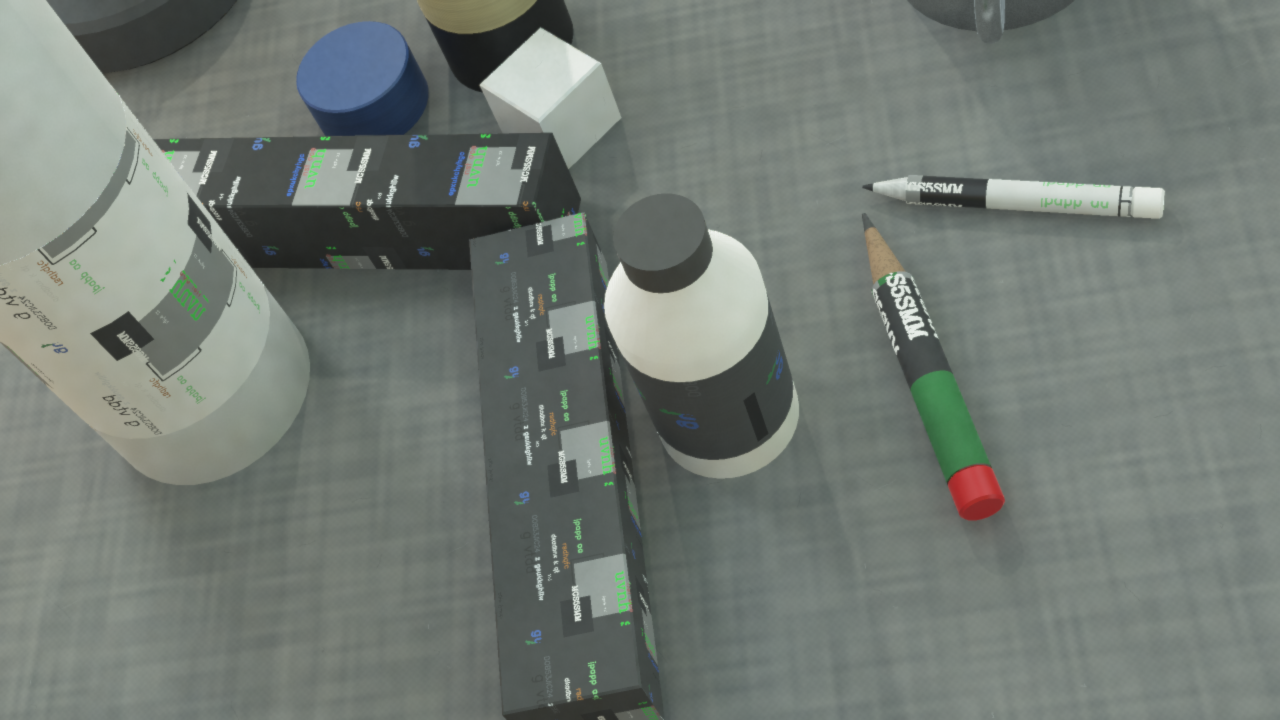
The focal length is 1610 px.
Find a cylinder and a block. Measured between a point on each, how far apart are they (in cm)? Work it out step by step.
Cylinder: pixel (363, 82), depth ~ 70.6 cm
Block: pixel (552, 95), depth ~ 66.4 cm
Offset across the image ~ 8.6 cm
Depth offset = 70.6 - 66.4 = 4.2 cm
Total distance = sqrt(offset across the image**2 + depth offset**2) = sqrt(8.6**2 + 4.2**2) = 9.6 cm
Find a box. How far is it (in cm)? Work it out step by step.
Pixel: (373, 195)
Opposite edges: (366, 136), (368, 268)
Span in pixels = sqrt((368 - 366)**2 + (268 - 136)**2) = 132 px
True span ~ 5.7 cm
Depth = focal length * true span / span in pixels = 1610 * 5.7 / 132 = 69.5 cm
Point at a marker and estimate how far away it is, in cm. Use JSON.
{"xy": [932, 383], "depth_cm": 57.7}
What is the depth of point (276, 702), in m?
0.590
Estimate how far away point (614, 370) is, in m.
0.615
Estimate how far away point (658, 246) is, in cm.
50.7
